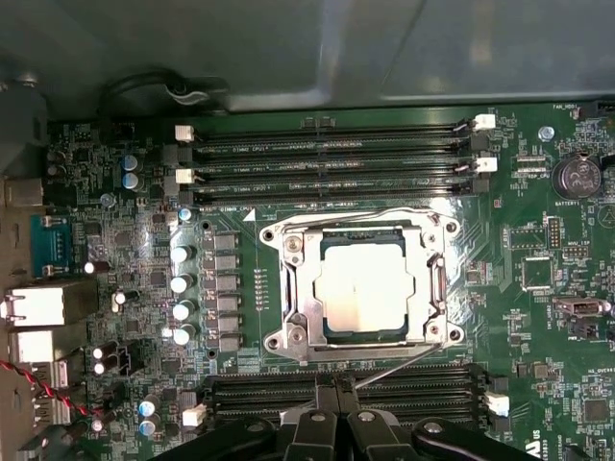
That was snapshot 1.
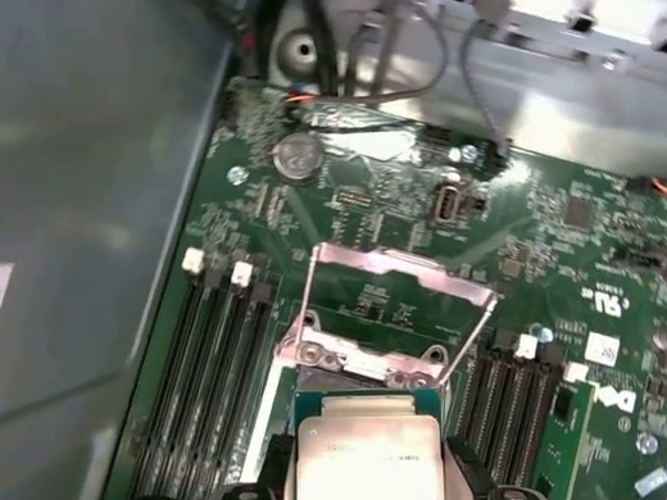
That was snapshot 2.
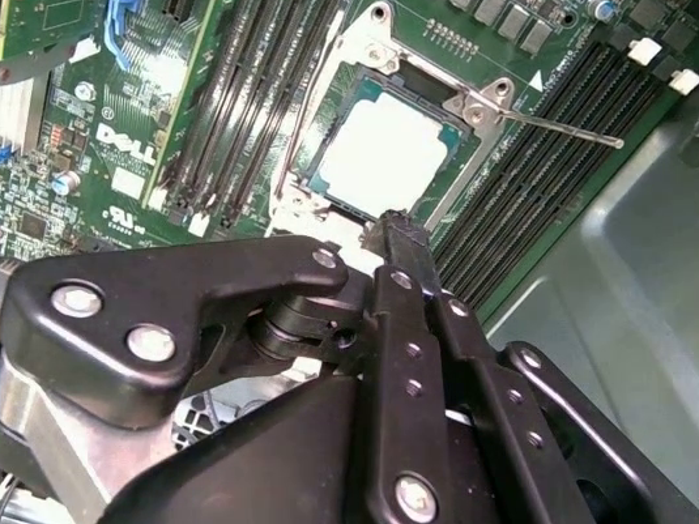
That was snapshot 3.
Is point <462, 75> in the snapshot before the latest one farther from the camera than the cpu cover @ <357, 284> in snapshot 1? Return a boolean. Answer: True
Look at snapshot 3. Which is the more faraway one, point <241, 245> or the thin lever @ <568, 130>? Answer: The thin lever @ <568, 130>
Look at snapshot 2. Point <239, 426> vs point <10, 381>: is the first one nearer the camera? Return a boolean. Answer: False
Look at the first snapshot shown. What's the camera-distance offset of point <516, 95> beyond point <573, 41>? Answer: About 2.1 in
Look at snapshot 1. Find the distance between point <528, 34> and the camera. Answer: About 5.1 in
